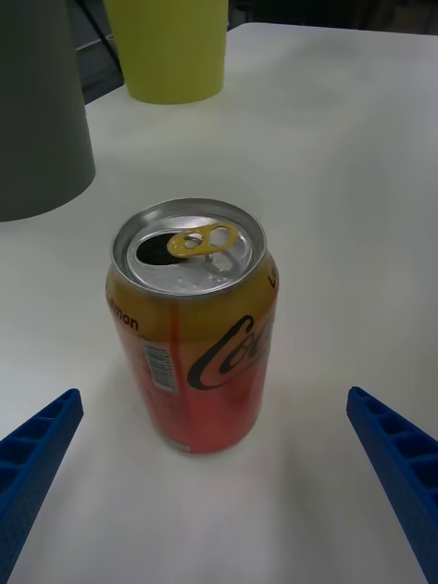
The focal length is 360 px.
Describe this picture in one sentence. An opened red and gold drink can with a yellow pull tab stands on a white table between two blue gripper fingers, with a dark gray object and a yellow-green one behind it.
Report the depth value at the can at pixel <194, 330>. about 11.7 centimetres
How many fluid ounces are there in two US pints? Two US pints are 32 US fluid ounces.
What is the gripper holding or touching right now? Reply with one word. Nothing
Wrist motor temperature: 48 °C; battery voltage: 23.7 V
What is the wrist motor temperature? 48 °C
